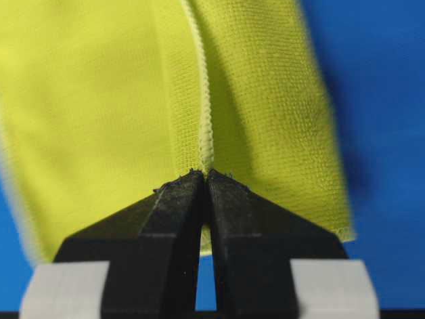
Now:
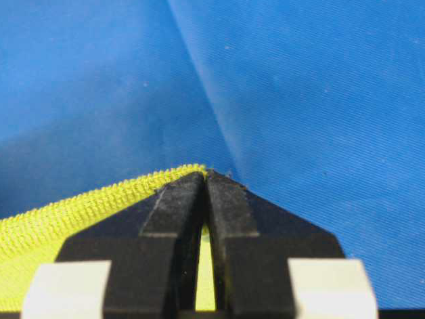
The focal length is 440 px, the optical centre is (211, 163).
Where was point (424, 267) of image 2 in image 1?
out of view
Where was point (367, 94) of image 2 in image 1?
out of view
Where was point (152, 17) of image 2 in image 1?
out of view
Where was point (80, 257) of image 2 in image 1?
on the gripper
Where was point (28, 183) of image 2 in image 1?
out of view
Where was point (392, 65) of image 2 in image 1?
out of view
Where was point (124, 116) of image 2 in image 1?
out of view
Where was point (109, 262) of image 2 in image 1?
on the gripper
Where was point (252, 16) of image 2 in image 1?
out of view
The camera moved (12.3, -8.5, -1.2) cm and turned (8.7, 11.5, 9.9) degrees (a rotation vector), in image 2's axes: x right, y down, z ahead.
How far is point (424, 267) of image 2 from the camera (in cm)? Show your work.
Match in image 1: out of view, so can't triangulate
Depth by eye ~ 24.3 cm
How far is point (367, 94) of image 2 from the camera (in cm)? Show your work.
Match in image 1: out of view, so can't triangulate
Depth by eye ~ 26.4 cm
